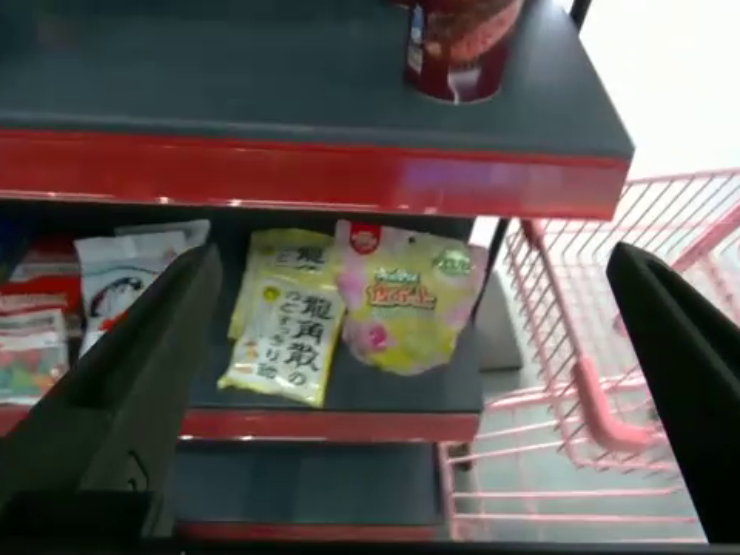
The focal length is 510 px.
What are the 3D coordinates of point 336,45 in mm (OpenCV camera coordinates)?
(-25, -167, 367)

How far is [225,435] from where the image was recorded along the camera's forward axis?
65.0cm

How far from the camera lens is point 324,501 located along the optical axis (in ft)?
3.111

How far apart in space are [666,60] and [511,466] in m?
2.237

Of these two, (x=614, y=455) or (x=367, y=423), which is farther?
(x=367, y=423)

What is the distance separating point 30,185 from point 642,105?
244.9cm

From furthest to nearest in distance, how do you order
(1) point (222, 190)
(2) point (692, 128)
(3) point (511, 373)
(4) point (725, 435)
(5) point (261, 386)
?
(2) point (692, 128) > (3) point (511, 373) > (5) point (261, 386) > (1) point (222, 190) > (4) point (725, 435)

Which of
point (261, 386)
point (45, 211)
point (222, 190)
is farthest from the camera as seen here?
point (45, 211)

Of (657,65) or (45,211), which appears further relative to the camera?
(657,65)

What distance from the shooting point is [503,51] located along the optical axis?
304mm

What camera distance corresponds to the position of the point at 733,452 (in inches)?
3.32

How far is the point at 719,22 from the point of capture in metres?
2.600

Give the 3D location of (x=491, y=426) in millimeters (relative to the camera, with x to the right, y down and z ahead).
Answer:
(268, 336, 1133)

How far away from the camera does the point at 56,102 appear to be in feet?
1.008

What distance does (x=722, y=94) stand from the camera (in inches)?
89.86

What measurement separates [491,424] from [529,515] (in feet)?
0.640

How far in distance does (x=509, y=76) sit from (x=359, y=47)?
109 millimetres

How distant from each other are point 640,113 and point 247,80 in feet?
7.510

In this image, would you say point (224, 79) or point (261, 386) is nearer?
point (224, 79)

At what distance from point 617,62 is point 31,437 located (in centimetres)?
275.2

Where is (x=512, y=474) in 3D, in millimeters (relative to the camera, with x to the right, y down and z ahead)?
(301, 421, 1074)

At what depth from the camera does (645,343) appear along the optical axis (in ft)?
0.375

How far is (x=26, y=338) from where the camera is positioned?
2.090ft
